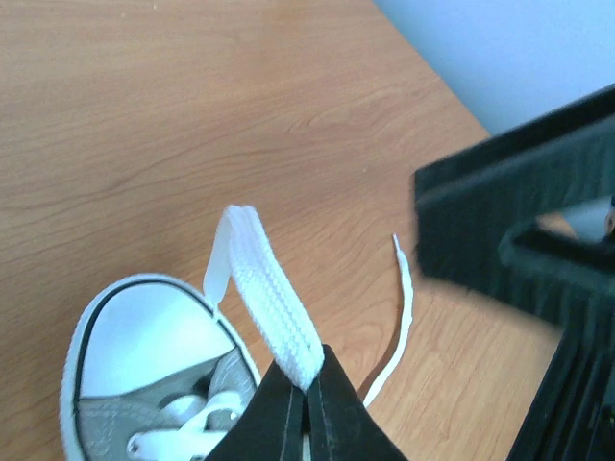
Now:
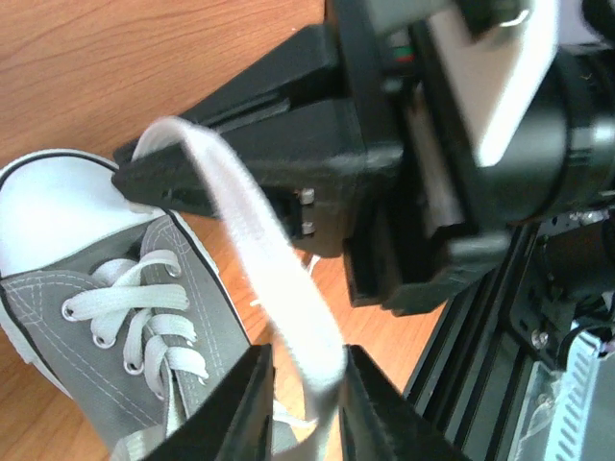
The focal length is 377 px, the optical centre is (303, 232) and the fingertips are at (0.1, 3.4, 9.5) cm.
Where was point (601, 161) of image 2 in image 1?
out of view
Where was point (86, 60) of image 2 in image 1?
[187, 185]
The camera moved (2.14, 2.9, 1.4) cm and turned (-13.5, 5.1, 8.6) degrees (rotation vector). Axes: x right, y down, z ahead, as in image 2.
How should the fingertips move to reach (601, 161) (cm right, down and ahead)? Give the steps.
Match in image 1: out of view, so can't triangulate
Estimated depth ≈ 10.4 cm
Right of the camera = (x - centre x) × depth / focal length = (601 - 303) × 10.4 / 377 = 8.2 cm
Down from the camera = (y - centre y) × depth / focal length = (161 - 232) × 10.4 / 377 = -2.0 cm
Offset = (right, down, depth) - fingertips = (8.2, -2.0, 10.4) - (0.1, 3.4, 9.5) = (8.1, -5.4, 0.9) cm
Would closing now pinch that exact spot? no
